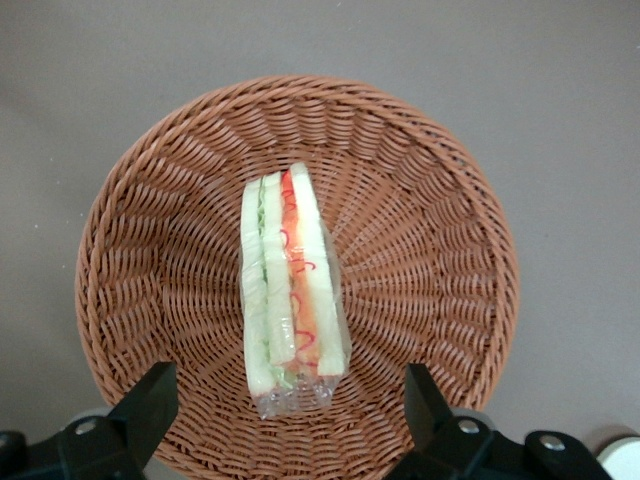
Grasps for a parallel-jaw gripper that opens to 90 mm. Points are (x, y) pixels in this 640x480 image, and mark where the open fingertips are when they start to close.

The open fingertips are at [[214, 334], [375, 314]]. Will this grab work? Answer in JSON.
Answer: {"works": true}

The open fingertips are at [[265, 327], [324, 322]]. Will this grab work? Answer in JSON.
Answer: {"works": false, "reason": "too_narrow"}

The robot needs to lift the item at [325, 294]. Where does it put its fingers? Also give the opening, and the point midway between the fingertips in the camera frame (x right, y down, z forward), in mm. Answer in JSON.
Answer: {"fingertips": [[224, 333], [360, 295]], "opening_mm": 76, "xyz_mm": [-16, 37, 209]}

